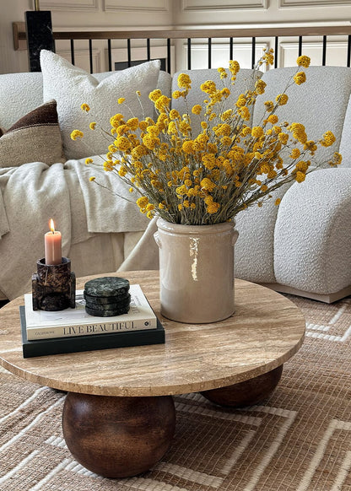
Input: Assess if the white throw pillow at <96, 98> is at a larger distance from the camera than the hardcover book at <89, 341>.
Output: Yes.
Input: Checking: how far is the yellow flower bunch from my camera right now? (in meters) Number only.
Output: 2.26
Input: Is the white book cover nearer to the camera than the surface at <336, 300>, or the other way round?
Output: white book cover
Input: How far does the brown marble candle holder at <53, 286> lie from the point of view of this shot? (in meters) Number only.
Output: 2.33
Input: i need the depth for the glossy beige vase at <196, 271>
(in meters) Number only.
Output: 2.38
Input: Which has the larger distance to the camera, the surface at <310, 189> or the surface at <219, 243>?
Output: surface at <310, 189>
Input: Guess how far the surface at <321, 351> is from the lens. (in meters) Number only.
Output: 3.00
